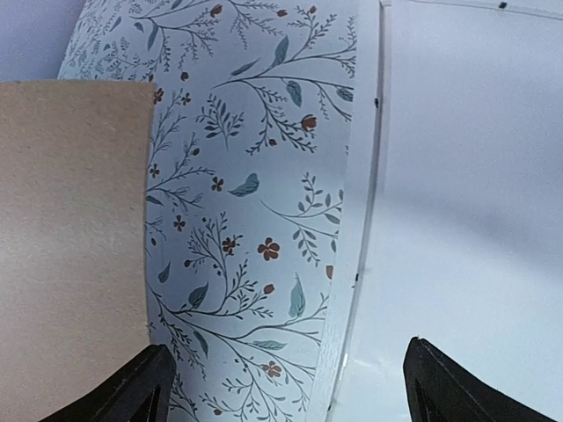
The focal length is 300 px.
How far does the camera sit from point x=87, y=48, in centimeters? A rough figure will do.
38
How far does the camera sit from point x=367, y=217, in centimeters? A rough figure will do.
18
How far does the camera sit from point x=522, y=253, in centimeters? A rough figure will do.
14
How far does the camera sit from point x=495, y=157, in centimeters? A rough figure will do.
15
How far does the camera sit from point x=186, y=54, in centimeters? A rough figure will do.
26
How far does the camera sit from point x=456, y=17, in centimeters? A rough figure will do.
15
